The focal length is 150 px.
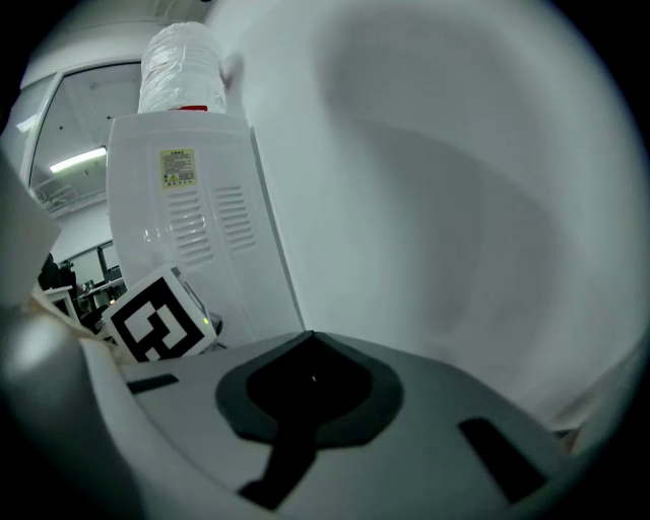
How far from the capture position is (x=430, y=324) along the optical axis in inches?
6.37

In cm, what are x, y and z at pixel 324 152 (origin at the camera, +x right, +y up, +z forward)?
(0.5, 14.6, 18.6)

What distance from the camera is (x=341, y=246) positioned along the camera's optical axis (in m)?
0.218

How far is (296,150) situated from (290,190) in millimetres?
66

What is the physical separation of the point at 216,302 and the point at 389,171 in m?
0.315

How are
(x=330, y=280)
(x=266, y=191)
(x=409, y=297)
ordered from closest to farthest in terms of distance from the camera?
1. (x=409, y=297)
2. (x=330, y=280)
3. (x=266, y=191)

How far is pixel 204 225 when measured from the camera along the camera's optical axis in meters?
0.215

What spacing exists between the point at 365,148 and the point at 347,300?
21.5 centimetres

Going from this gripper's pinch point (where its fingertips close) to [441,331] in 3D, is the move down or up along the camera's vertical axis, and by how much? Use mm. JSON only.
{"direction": "down", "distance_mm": 38}

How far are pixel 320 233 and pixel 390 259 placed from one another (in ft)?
0.369

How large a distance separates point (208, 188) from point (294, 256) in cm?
20.0

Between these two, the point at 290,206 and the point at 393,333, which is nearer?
the point at 393,333

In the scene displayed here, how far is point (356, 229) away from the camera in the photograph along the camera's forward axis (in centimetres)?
19.3

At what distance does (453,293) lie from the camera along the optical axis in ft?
0.444

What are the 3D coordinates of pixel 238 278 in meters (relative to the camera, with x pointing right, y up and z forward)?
(-0.149, -0.036, 0.258)

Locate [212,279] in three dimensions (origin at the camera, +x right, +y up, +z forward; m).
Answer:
(-0.181, -0.035, 0.226)

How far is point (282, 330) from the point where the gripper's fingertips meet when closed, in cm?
25.8

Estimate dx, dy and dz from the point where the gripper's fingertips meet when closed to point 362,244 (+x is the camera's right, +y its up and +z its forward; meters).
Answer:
(0.061, 0.072, 0.089)

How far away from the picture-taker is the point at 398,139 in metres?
0.125

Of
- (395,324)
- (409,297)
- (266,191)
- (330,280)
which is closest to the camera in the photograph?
(409,297)

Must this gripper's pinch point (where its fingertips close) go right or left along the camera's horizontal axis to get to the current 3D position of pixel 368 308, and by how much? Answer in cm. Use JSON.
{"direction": "right", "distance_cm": 7.9}

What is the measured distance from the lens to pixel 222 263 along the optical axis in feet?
0.783

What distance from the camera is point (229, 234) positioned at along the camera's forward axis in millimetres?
245

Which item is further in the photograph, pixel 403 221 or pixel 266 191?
pixel 266 191

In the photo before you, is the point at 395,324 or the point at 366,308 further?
the point at 366,308

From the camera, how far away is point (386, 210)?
16.1 cm

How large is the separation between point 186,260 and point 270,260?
154 mm
